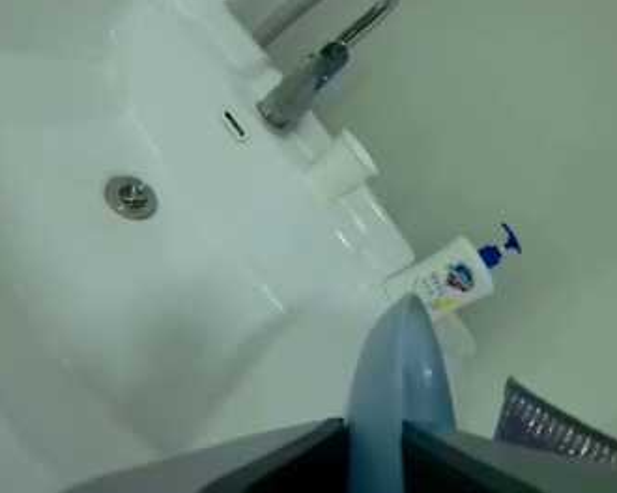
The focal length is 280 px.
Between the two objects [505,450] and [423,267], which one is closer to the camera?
[505,450]

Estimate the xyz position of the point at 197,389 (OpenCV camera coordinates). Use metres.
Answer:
(-0.117, 0.139, 0.261)

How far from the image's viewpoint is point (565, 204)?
1.393ft

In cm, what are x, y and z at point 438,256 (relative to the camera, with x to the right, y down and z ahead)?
(17.6, 1.2, 35.7)

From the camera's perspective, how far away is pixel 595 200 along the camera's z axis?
0.396 m

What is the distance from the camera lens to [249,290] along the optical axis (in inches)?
14.21

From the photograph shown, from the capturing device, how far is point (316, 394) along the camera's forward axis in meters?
0.284

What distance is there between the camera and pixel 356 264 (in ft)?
1.277

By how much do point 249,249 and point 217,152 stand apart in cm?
13.2

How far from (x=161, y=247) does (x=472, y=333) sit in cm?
62.9

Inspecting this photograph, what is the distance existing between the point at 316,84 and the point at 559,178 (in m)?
0.496

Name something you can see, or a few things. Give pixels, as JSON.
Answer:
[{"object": "plate", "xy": [401, 406]}]

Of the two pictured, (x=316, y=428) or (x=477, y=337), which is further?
(x=477, y=337)

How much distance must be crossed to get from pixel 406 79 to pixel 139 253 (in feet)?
1.739

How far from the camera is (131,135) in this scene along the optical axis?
1.201 ft

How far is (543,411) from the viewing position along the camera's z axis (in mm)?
93

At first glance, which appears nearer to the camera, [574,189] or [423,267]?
[423,267]

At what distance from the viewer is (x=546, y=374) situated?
50.6cm
